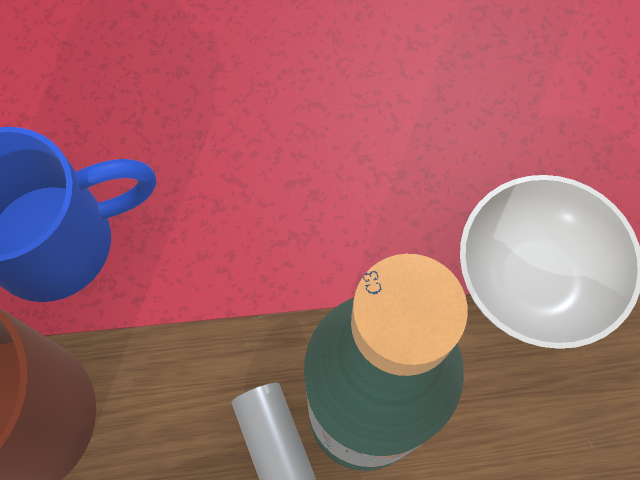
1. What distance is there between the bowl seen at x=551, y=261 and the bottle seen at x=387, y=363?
About 26.7 centimetres
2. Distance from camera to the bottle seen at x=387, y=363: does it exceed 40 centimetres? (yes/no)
No
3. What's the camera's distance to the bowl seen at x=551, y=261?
About 44.5 centimetres
